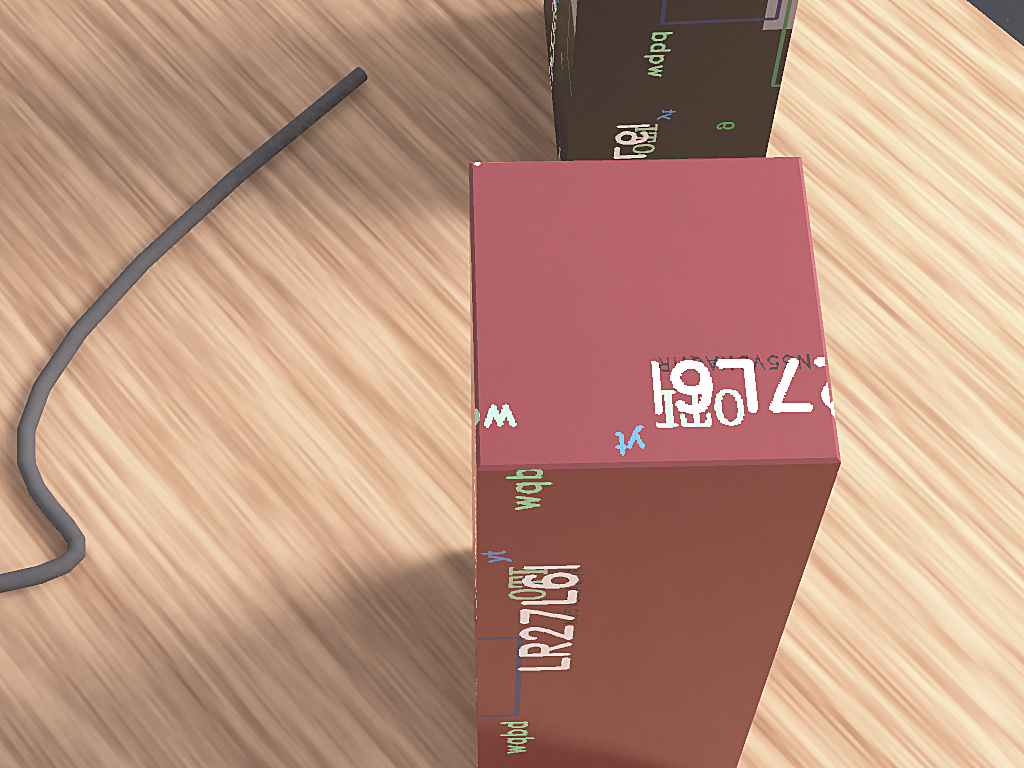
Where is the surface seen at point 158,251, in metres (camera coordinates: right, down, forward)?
(-0.112, -0.042, 0.619)

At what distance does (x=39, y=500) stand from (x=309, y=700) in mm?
102

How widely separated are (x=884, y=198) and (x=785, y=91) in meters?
0.053

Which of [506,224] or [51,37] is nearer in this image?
[506,224]

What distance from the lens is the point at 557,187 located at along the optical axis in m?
0.406

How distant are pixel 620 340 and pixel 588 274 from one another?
17 mm

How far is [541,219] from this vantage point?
402 millimetres

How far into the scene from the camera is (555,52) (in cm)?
63.1

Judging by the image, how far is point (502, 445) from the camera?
376 millimetres

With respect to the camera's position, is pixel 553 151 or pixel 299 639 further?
pixel 553 151

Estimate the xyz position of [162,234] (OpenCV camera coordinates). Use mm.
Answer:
(-111, -48, 622)

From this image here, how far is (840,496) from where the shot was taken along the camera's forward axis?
584 millimetres

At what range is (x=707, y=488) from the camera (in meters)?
0.383

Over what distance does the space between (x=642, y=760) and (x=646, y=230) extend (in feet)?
0.589

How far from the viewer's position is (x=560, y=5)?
0.600 metres

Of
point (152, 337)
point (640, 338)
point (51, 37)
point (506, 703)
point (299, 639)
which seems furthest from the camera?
point (51, 37)

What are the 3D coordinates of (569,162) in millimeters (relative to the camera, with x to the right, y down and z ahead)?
(12, -46, 410)

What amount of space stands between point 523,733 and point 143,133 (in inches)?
10.18

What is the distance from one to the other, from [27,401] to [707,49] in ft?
0.751

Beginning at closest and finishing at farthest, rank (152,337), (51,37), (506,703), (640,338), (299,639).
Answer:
(640,338), (506,703), (299,639), (152,337), (51,37)

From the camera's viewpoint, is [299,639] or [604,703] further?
[299,639]

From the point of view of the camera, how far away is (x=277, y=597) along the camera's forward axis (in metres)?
0.565

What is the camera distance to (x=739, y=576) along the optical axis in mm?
420
